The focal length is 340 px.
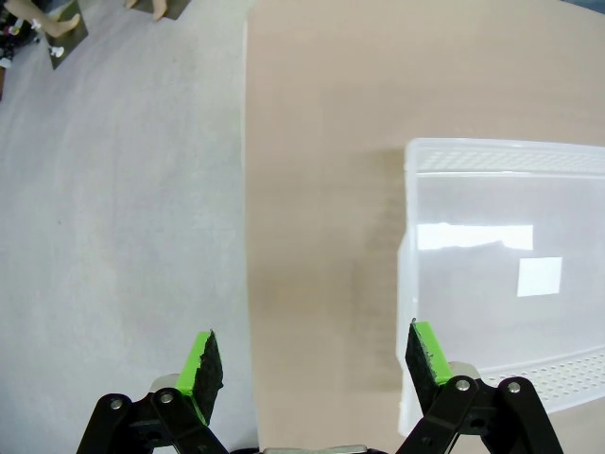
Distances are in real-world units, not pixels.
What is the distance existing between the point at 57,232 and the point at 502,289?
1.70m

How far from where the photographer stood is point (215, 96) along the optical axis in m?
1.18

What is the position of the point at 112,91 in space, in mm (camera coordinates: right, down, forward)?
(-825, -611, 1247)

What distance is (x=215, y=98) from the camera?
1.18 meters

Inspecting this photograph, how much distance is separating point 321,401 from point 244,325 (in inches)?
37.74

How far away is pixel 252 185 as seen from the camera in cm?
29.8

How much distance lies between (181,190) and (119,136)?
15.39 inches

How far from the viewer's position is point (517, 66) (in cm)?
25.4

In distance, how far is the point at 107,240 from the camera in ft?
4.20

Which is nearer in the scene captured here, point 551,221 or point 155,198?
point 551,221

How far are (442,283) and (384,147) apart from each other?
127 millimetres

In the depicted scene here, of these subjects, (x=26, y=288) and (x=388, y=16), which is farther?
(x=26, y=288)

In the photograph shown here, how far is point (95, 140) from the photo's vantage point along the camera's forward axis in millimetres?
1267

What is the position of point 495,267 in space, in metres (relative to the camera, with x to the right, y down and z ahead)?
(0.172, 0.031, 0.270)

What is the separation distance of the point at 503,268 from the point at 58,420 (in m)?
2.26

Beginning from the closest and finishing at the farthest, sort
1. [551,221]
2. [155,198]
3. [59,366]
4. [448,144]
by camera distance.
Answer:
[448,144] → [551,221] → [155,198] → [59,366]

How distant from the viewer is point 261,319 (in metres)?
0.30

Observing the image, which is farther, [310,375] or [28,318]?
[28,318]

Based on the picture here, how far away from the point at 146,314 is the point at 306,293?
1198mm

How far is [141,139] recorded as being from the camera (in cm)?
123.3

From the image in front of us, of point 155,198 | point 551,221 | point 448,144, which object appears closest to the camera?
point 448,144

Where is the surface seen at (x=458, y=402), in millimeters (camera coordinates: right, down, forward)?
(47, 52, 88)

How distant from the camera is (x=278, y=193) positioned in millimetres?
294
